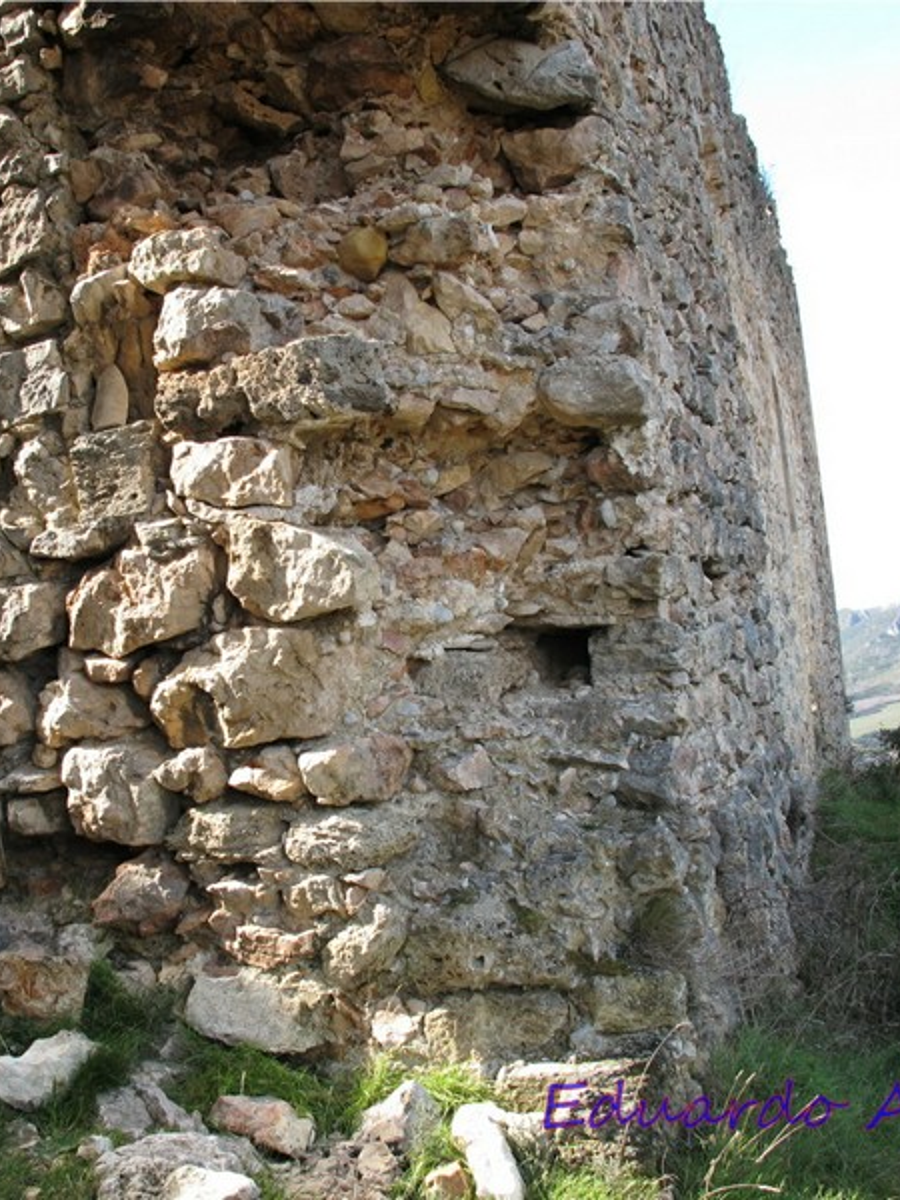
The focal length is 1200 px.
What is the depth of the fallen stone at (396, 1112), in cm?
312.1
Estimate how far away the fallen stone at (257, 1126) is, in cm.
315.4
